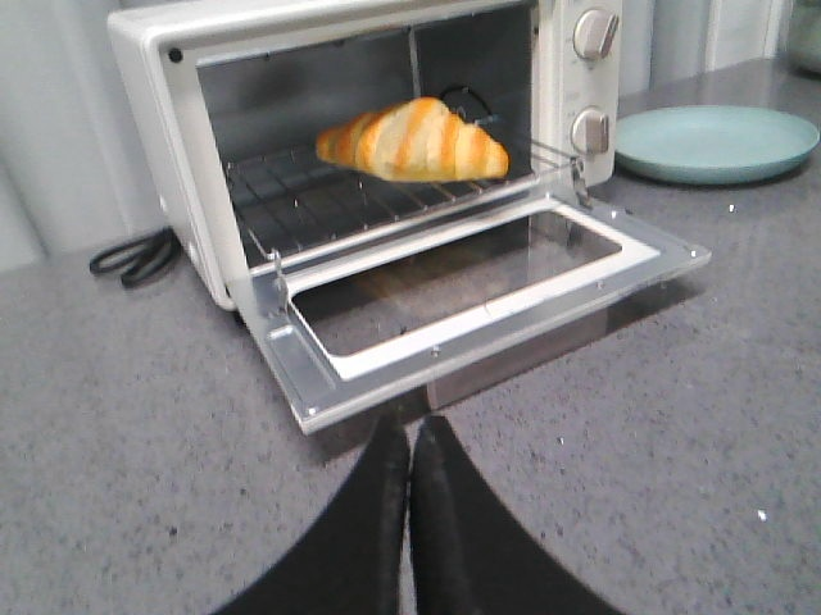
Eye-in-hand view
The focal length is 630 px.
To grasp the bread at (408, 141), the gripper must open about 6.0 cm.
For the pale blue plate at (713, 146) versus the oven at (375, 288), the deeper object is the pale blue plate.
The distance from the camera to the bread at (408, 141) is 45.2 cm.
